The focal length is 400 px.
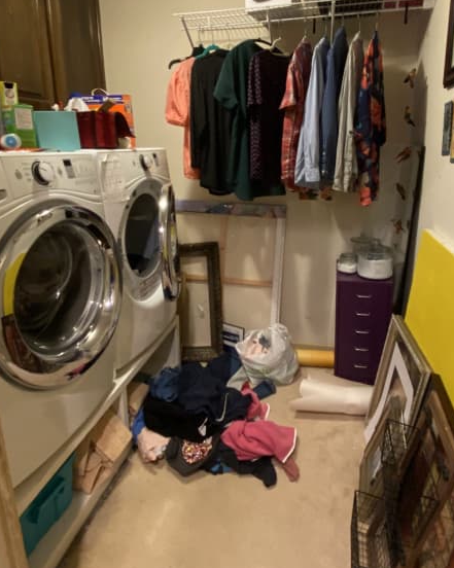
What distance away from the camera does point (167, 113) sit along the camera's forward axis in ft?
6.86

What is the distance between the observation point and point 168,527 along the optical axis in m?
1.58

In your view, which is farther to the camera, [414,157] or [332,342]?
[332,342]

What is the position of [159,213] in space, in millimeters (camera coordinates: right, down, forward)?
(-324, -350, 1924)

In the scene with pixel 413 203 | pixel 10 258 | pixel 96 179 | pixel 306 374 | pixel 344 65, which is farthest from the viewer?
pixel 306 374

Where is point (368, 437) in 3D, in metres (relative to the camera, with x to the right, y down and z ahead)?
(0.66, 0.70, 1.93)

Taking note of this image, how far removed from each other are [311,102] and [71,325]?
138 cm

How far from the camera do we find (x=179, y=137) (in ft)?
8.19

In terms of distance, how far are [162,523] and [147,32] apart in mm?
2528

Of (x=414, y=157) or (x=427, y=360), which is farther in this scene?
(x=414, y=157)

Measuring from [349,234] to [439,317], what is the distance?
1059mm

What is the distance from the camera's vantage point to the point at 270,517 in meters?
1.61

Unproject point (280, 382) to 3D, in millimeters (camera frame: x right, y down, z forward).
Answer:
(312, 548, 2371)

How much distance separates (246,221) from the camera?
98.7 inches

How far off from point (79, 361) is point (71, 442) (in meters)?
0.28

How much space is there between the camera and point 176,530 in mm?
1573

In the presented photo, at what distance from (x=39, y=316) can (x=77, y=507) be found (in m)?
0.71

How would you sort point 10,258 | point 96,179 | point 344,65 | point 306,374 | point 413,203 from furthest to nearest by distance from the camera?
point 306,374
point 413,203
point 344,65
point 96,179
point 10,258

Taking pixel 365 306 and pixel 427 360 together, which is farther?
pixel 365 306

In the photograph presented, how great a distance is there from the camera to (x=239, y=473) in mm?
1793

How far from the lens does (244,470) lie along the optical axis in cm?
179

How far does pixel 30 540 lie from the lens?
1.38 metres

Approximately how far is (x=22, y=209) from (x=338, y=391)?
5.65 ft
